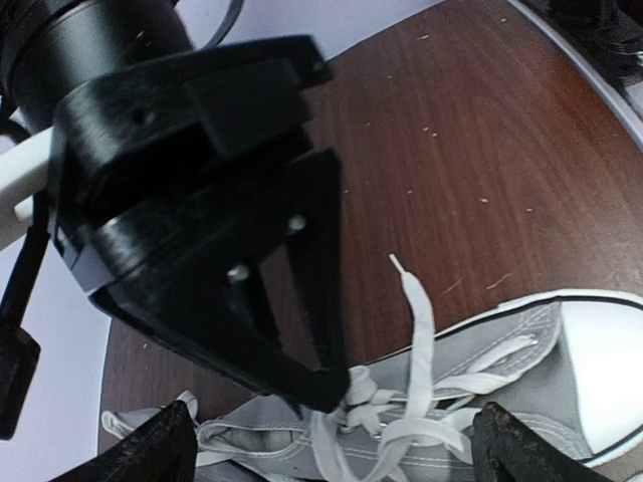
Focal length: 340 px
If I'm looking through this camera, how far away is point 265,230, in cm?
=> 7.7cm
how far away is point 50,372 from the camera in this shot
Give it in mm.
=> 392mm
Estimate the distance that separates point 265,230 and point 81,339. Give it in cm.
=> 57.8cm
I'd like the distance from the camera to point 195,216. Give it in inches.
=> 2.5in
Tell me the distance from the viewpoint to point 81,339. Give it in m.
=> 0.455m
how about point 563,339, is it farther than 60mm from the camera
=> yes
